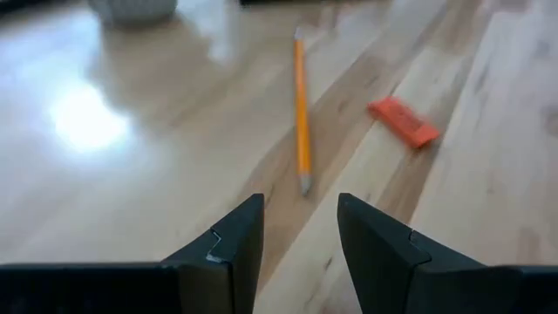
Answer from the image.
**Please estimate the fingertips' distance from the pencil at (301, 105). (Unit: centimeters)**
The pencil at (301, 105) is located 11.2 centimeters from the end effector's fingertips.

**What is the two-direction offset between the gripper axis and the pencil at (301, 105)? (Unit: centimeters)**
To center the pencil at (301, 105) on the tool axis, the gripper moves 0.4 centimeters to the right and 2.3 centimeters up.

